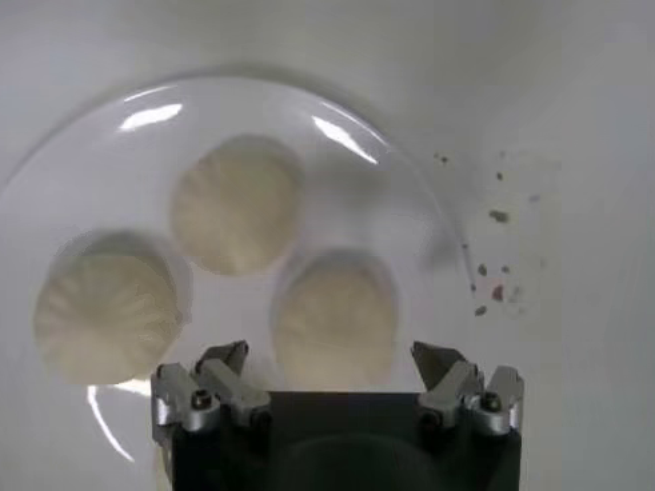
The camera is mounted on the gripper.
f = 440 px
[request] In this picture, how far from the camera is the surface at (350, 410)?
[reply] 6.0 in
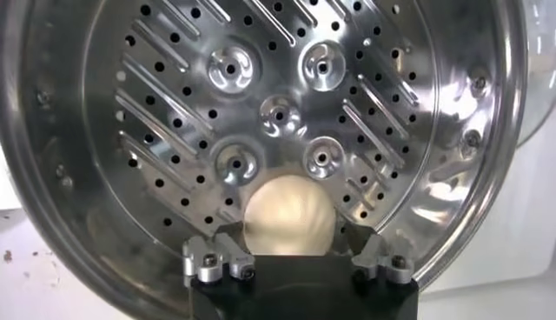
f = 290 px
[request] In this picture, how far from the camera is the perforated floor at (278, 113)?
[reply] 8.7 in
